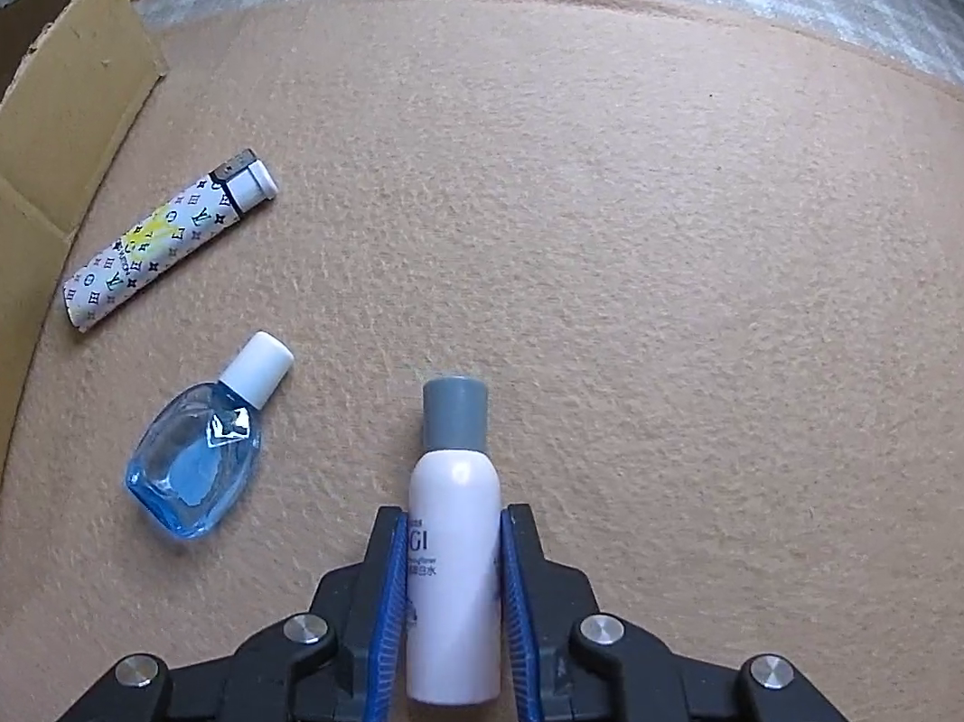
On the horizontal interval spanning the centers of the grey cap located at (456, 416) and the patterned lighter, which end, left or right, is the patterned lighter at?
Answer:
left
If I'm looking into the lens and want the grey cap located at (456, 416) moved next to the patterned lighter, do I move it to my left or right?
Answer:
right
